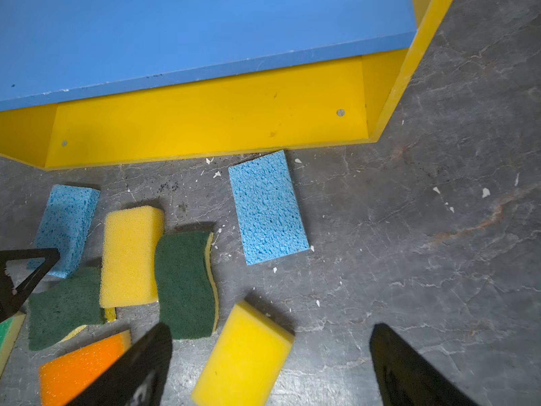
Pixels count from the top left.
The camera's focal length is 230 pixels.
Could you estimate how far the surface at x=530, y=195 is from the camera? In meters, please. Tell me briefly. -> Looks like 0.237 metres.
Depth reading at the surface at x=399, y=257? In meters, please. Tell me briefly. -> Estimated at 0.249 metres.
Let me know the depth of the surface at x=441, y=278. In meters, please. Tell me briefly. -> Depth: 0.237 metres.
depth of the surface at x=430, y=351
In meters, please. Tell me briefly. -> Estimated at 0.226 metres.
